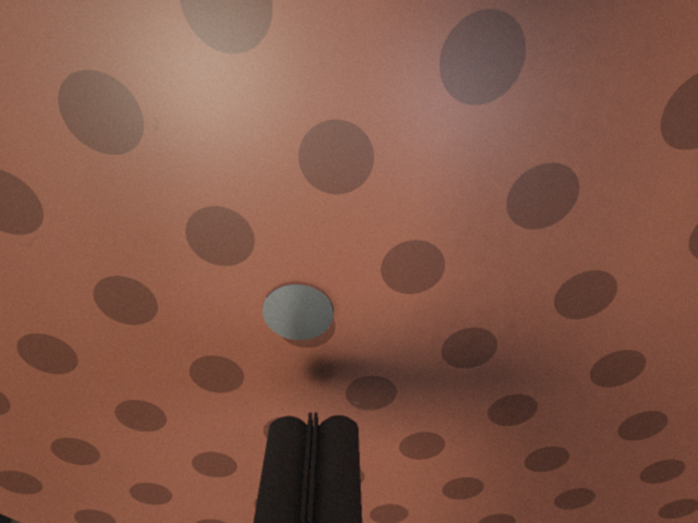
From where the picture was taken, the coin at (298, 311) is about 13.2 cm away.
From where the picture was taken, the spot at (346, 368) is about 15.0 cm away.
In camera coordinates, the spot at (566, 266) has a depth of 12.7 cm.
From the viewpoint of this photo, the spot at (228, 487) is 19.2 cm away.
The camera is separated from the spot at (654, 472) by 19.1 cm.
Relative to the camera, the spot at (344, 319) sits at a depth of 13.7 cm.
